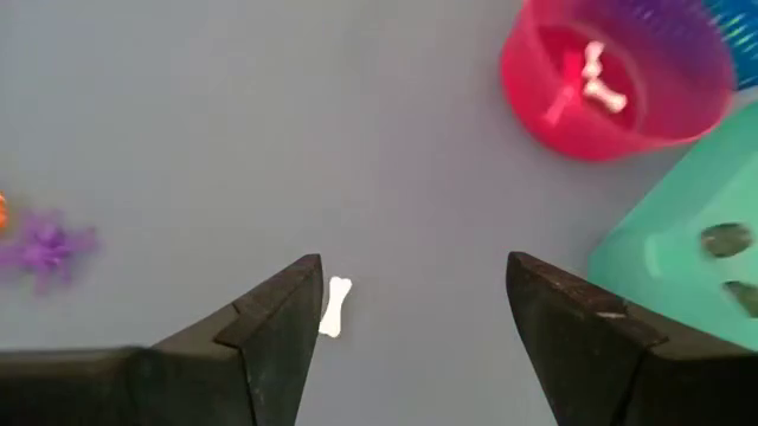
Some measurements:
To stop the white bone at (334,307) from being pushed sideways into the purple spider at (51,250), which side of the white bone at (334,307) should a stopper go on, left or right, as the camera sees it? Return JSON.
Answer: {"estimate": "left"}
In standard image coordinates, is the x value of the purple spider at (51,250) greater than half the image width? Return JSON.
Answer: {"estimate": "no"}
